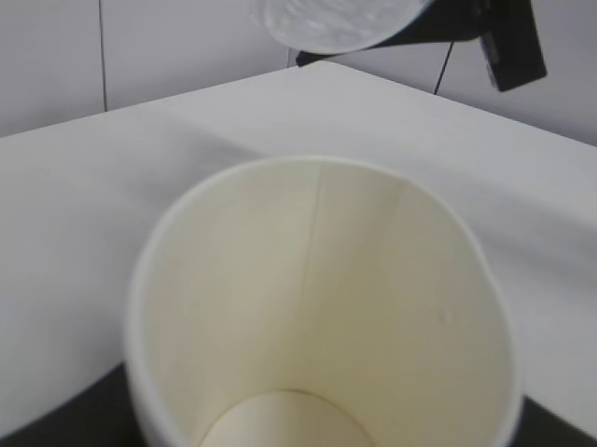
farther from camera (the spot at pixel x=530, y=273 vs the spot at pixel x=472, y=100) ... The spot at pixel x=472, y=100.
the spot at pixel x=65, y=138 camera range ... 35 centimeters.
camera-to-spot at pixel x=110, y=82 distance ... 41 centimeters.
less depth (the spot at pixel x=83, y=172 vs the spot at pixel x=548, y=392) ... The spot at pixel x=548, y=392.
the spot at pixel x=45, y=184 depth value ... 30 centimeters.
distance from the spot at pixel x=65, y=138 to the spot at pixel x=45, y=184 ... 7 centimeters.
